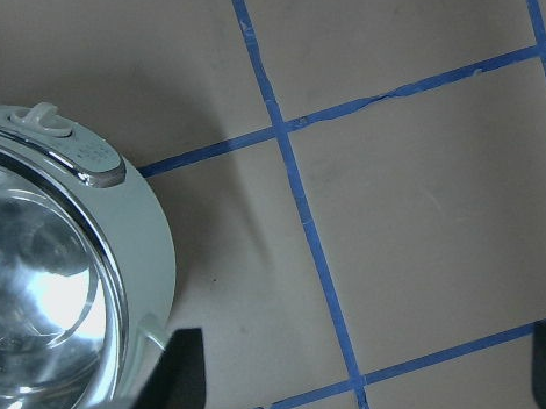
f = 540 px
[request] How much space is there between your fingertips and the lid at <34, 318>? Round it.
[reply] The lid at <34, 318> is 37 centimetres away.
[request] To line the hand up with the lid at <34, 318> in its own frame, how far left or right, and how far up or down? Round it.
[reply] The gripper should go 24 centimetres to the left and 11 centimetres down.
